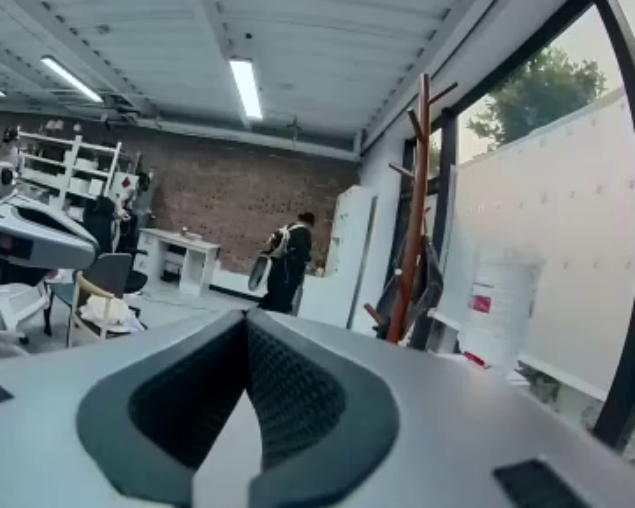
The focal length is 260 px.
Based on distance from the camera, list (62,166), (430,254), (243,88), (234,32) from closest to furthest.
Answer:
(430,254) → (234,32) → (243,88) → (62,166)

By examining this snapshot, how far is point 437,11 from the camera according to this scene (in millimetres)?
1385

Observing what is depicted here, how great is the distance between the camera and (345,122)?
3.55 metres

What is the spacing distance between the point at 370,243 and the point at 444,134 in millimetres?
1452

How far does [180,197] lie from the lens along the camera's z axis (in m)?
3.80

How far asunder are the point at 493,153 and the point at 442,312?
126.2cm

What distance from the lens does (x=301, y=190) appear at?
13.311 feet

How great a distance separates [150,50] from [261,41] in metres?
1.32

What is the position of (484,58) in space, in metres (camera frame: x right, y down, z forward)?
(1.259, -1.243, 1.471)

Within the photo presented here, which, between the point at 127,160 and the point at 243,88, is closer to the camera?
the point at 243,88

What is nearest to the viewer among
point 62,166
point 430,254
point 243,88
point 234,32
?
point 430,254

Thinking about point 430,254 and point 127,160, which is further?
point 127,160

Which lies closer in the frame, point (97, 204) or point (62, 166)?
point (97, 204)

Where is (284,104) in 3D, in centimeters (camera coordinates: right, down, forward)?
(-38.4, -198.2, 317.6)

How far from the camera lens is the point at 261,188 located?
397.3cm

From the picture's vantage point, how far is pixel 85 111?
9.783 ft

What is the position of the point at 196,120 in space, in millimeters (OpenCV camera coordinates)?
(-1895, -2097, 3562)

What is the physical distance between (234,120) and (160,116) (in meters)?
1.31

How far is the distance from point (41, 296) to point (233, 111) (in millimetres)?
3444

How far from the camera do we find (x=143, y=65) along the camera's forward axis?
2237mm

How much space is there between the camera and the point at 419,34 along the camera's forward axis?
1.65 metres

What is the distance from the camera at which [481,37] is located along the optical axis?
1.28m

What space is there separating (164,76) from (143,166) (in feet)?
5.56
